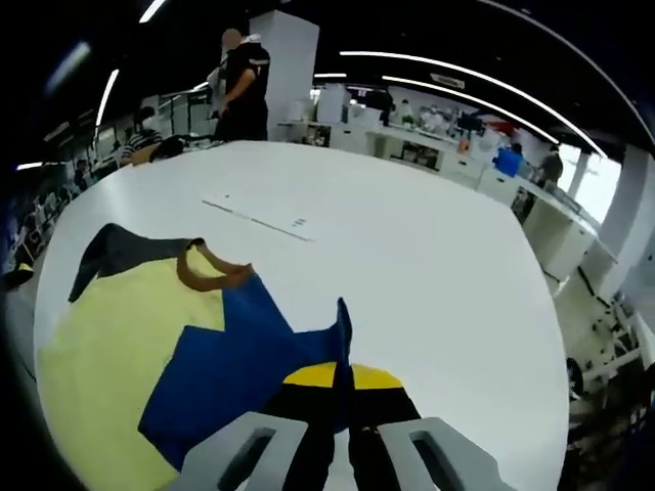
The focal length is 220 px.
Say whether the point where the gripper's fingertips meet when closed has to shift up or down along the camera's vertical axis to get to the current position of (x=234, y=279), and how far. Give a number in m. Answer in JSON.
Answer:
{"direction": "up", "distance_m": 0.036}

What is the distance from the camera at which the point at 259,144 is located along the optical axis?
2.837ft

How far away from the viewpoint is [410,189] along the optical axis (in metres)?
0.530

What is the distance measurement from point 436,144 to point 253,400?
7.838 ft

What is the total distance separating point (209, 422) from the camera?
0.351 ft

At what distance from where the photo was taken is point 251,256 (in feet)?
0.902

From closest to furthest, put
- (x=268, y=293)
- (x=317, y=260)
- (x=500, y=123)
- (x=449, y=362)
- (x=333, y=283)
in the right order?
(x=449, y=362)
(x=268, y=293)
(x=333, y=283)
(x=317, y=260)
(x=500, y=123)

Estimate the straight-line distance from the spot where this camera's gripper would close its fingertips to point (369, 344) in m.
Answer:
0.075

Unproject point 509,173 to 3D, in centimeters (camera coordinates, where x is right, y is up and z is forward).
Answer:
(166.0, 87.5, 149.2)

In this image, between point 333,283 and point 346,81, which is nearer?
point 333,283

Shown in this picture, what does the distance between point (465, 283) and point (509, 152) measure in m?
2.147

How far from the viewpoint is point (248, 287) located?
0.732 ft

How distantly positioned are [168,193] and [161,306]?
42.6cm

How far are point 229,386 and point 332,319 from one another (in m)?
0.119

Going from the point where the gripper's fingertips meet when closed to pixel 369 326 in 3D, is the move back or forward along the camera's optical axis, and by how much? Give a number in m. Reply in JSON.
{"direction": "forward", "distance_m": 0.085}

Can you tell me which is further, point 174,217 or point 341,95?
point 341,95

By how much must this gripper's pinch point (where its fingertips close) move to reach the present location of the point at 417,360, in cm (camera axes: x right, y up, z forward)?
(6.4, -3.9, 5.7)

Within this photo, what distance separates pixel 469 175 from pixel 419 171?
1.342 meters

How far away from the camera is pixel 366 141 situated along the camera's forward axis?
6.278 ft

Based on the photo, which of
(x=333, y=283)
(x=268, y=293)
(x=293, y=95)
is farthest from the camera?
(x=293, y=95)

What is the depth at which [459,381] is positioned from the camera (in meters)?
0.166

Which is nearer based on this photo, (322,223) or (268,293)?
(268,293)

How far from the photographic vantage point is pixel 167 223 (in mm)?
323

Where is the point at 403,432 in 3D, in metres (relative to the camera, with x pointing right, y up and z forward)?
(0.021, -0.053, 0.051)

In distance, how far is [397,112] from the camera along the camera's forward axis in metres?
4.295

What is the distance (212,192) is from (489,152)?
2.204 m

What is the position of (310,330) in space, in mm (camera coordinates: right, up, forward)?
(-26, -64, 198)
